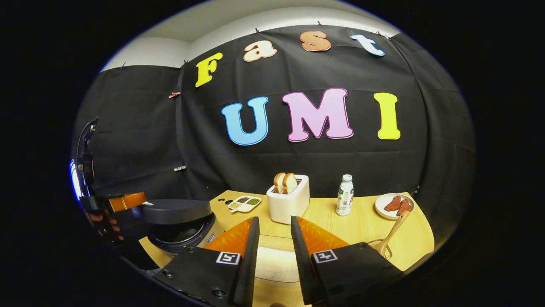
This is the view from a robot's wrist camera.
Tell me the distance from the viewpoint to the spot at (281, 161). 80.5 centimeters.
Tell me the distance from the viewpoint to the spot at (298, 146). 76.0 centimeters.
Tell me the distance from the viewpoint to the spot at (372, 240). 27.2 centimeters.
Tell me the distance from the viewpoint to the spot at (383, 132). 58.5 centimeters.
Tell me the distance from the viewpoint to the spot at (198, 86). 85.6 centimeters.
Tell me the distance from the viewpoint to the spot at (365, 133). 62.9 centimeters.
